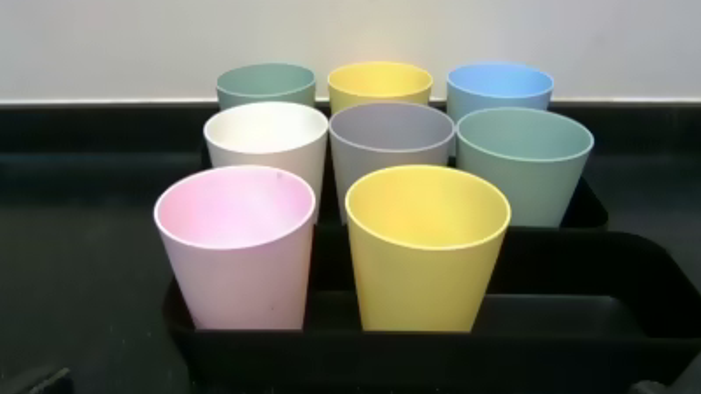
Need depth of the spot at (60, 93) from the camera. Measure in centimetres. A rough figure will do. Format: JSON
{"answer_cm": 52}
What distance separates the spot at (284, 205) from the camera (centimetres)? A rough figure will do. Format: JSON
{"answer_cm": 29}
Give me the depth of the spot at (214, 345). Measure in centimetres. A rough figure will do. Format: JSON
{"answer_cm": 26}
